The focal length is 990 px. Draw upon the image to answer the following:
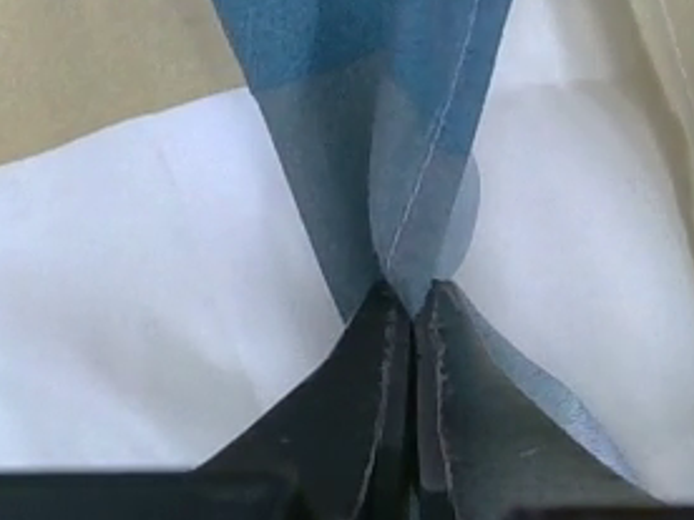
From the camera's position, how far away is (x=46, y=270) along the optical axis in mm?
169

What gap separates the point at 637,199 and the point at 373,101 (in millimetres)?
49

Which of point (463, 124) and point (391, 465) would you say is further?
point (463, 124)

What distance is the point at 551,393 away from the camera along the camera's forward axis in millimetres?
162

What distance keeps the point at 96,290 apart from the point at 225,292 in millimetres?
22

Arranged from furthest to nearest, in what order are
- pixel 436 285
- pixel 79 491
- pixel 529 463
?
pixel 436 285 → pixel 529 463 → pixel 79 491

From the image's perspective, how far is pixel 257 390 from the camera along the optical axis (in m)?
0.162

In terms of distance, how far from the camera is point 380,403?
98 millimetres

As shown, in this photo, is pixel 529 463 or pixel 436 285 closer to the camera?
pixel 529 463

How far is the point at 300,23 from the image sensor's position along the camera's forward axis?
163mm

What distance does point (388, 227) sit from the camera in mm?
153

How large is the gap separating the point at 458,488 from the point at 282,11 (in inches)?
4.21

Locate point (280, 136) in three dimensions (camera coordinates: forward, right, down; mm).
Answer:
(164, -11, -21)

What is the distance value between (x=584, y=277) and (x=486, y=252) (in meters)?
0.018

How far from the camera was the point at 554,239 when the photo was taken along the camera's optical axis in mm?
164

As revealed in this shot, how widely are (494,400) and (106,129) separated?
9.8 cm

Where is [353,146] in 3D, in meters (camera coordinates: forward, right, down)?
(0.160, 0.001, -0.019)

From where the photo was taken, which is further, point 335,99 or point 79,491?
point 335,99

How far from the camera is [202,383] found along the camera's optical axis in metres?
0.164

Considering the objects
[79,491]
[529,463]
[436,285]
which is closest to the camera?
[79,491]

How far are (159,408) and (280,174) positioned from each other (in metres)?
0.043

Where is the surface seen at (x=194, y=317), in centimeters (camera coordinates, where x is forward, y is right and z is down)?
(16.5, -2.5, 0.9)

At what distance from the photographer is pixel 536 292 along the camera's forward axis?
0.163m
